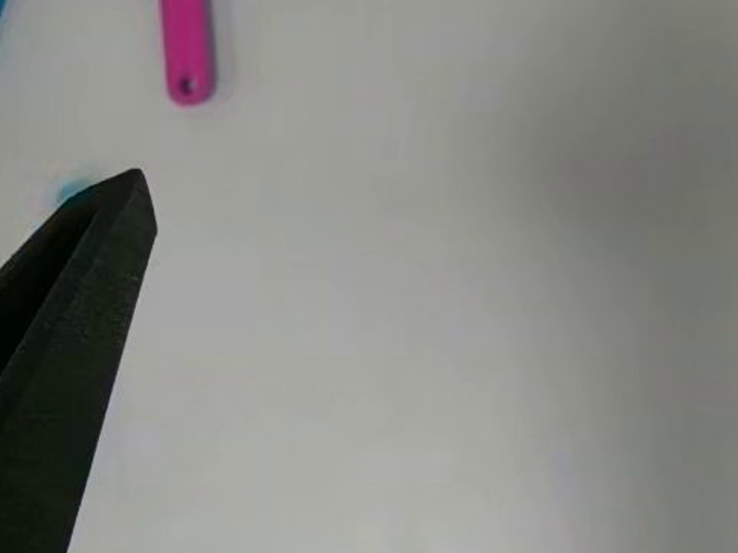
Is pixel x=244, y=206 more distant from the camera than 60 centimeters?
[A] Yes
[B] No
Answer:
B
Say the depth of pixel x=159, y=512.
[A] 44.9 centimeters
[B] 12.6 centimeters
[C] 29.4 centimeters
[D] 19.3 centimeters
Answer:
A
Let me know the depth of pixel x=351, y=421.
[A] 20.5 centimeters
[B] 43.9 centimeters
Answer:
B
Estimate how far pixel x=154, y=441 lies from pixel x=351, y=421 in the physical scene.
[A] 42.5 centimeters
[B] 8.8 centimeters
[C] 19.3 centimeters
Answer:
B
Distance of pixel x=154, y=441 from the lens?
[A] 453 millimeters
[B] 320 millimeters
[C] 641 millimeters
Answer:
A
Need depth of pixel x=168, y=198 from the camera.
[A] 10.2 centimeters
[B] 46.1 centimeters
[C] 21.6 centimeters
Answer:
B
